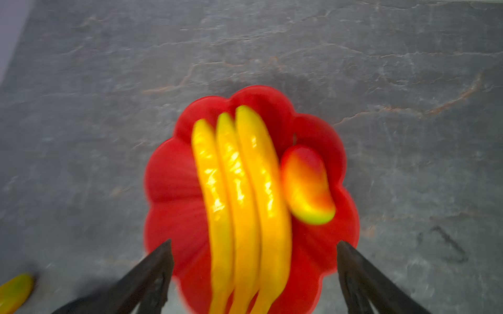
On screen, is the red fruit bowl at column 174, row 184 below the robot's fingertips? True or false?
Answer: False.
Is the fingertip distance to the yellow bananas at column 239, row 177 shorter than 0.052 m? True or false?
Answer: false
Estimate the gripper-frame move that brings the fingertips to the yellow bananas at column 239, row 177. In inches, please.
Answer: Move 0.6 in to the left, 1.2 in down and 4.4 in forward.
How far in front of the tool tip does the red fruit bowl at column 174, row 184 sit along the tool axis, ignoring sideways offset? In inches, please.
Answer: 5.5 in more.
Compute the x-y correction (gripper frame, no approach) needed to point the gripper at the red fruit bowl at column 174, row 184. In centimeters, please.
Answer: To center the red fruit bowl at column 174, row 184 on the tool axis, the gripper moves 10.8 cm to the left and 6.2 cm down.
